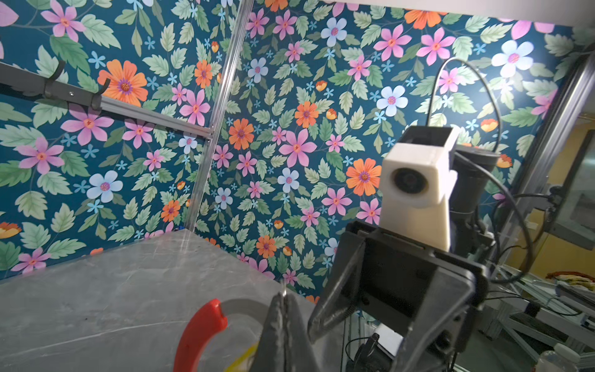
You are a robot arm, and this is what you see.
Quick one: depth of pixel 452,29? Use m. A rough figure will do.
0.59 m
How far does pixel 164,171 lie from the point of view of this shot? Use m. A rough figure will do.
0.74 m
Say how much deeper pixel 116,203 sits than pixel 442,129. Use m. A rough figure will do.
0.50 m
Does pixel 291,199 sit beyond the 1 m mark from the camera? Return a boolean.
False
Of pixel 506,173 and pixel 85,283, is the latter farther from the camera? Return a boolean.
False
Between pixel 116,203 and pixel 85,283, what's the distance? Use m. A rough figure will do.
0.22 m
